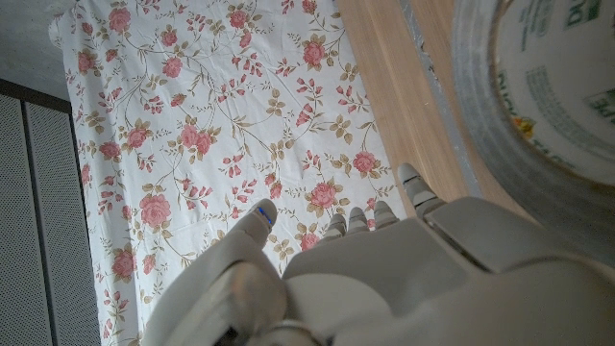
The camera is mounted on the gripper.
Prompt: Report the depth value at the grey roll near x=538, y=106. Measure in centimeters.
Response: That's 9.1 cm.

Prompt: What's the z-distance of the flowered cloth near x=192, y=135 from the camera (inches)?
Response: Roughly 21.3 in from the viewpoint.

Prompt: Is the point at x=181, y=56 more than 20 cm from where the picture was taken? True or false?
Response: True.

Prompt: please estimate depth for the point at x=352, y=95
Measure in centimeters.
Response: Around 48.5 cm.

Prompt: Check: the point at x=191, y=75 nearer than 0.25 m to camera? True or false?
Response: False.

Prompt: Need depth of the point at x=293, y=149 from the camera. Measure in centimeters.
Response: It's roughly 48.9 cm from the lens.

